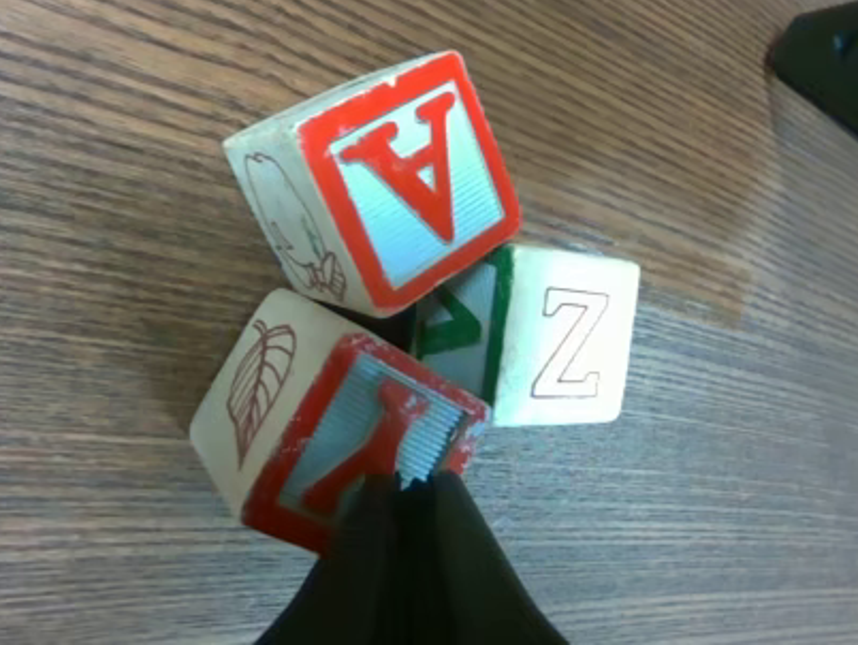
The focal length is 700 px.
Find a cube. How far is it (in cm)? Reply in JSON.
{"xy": [323, 413], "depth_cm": 9.2}
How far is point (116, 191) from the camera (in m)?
0.105
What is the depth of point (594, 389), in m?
0.121
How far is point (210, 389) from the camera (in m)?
0.115
